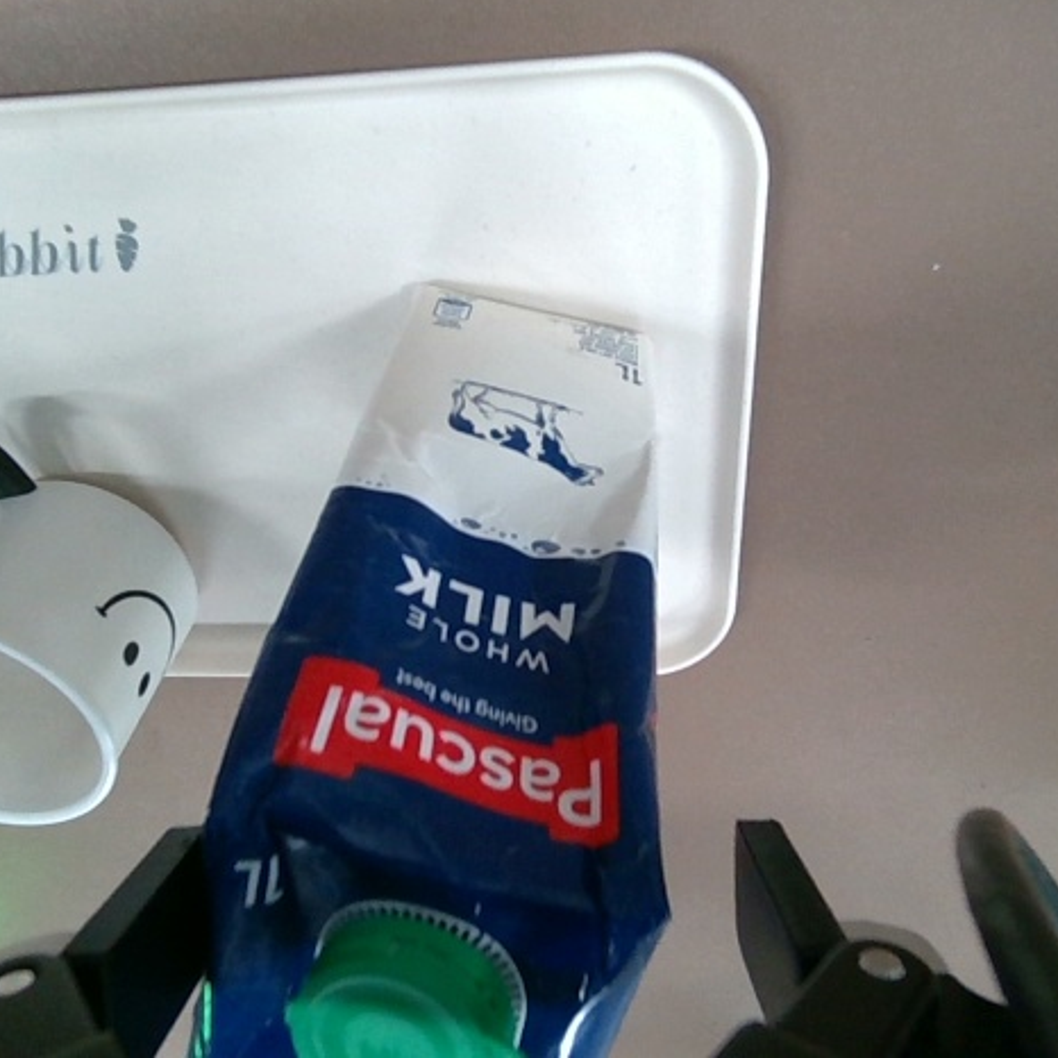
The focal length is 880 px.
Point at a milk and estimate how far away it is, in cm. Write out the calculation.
Pixel: (462, 718)
Opposite edges: (255, 666), (656, 696)
Size in pixels = sqrt((656 - 255)^2 + (696 - 666)^2) = 402 px
True size: about 7.0 cm
Depth = focal length * true size / size in pixels = 880 * 7.0 / 402 = 15.3 cm
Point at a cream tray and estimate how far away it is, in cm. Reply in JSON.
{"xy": [257, 194], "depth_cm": 26.2}
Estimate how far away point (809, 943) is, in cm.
11.3
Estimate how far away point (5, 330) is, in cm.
29.3
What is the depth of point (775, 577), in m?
0.335
